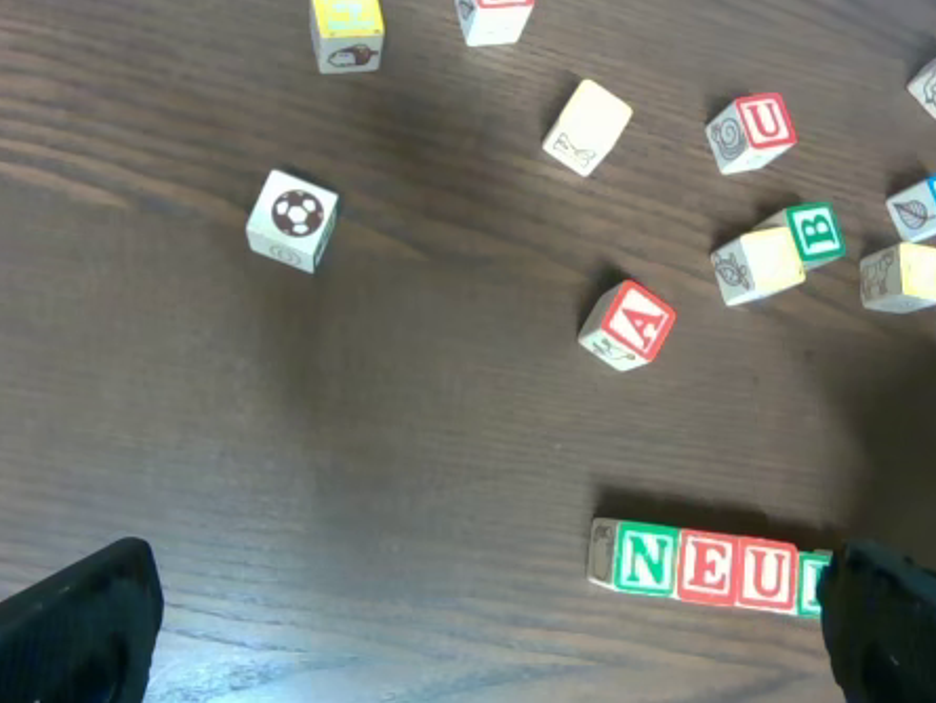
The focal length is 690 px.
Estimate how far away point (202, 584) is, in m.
0.280
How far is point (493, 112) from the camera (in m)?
0.356
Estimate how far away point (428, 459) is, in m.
0.312
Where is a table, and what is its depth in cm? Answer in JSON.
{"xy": [123, 422], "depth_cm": 28.5}
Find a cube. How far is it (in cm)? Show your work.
Pixel: (625, 320)
Opposite edges: (605, 361), (651, 292)
Apparent size = sqrt((651 - 605)^2 + (361 - 292)^2) = 83 px
Real size: about 3.9 cm
Distance = focal length * real size / apparent size = 690 * 3.9 / 83 = 32.4 cm
